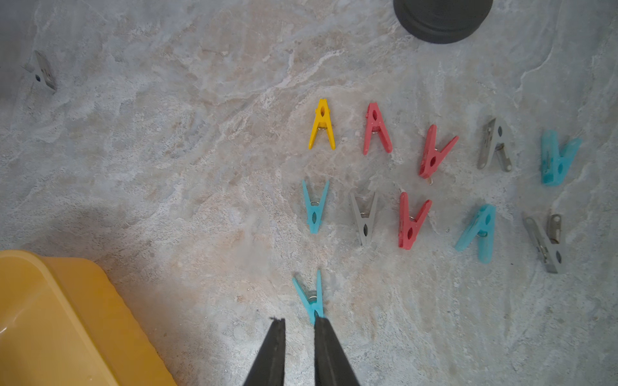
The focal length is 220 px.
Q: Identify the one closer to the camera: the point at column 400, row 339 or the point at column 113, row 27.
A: The point at column 400, row 339.
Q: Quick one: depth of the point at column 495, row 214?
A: 22.2cm.
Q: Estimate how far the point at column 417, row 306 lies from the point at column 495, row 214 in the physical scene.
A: 11.9cm.
